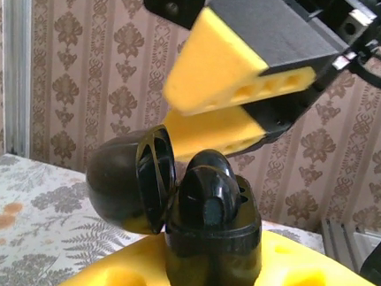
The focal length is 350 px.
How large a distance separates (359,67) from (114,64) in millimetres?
626

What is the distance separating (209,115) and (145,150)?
0.114 m

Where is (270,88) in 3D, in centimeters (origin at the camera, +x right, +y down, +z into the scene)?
(3.2, -2.2, 13.8)

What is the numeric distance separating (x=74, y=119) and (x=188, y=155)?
27.14 inches

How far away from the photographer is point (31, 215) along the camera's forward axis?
597 mm

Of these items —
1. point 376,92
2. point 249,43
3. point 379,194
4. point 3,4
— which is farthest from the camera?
point 3,4

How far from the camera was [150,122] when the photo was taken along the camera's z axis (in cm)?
76.0

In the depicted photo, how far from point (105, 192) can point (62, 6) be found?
0.766m

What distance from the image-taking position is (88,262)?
51.5cm

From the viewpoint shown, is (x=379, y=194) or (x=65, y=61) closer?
(x=379, y=194)

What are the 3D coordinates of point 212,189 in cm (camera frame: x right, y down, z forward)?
(0.4, 0.9, 6.8)

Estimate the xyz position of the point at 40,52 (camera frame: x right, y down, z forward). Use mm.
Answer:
(-338, -204, 779)

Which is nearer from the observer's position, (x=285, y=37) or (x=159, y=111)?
(x=285, y=37)

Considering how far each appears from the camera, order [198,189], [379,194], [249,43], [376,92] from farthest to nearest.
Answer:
[379,194]
[376,92]
[249,43]
[198,189]

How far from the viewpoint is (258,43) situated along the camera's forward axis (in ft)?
0.414

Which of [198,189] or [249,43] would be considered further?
[249,43]

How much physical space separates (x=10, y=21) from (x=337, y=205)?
31.41 inches

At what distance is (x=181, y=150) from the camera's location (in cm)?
17.7

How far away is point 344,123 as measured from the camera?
2.150ft

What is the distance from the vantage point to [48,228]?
0.573 m

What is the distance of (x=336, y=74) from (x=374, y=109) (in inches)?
21.58

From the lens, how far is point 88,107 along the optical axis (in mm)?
789

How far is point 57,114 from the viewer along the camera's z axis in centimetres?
81.6
